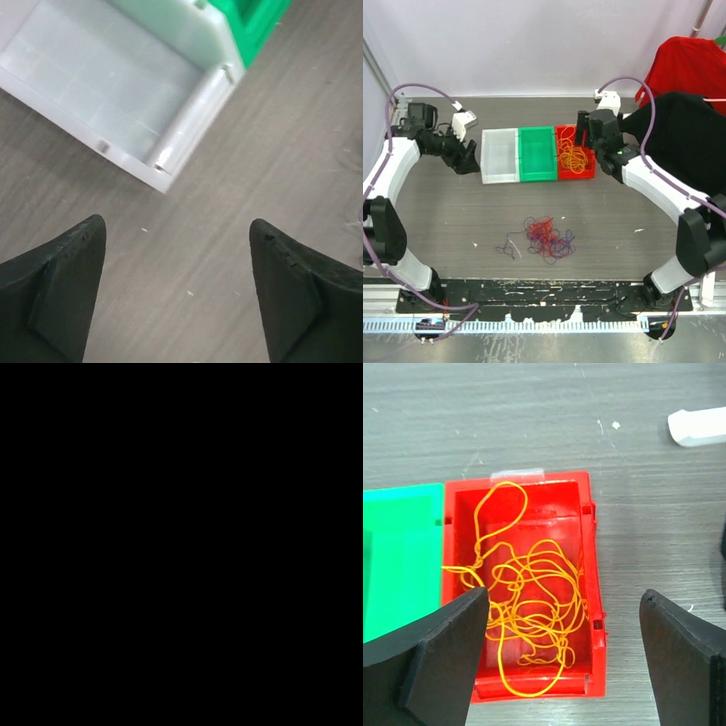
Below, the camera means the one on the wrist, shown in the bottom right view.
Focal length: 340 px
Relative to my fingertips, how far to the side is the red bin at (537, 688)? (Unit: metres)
About 0.021 meters left.
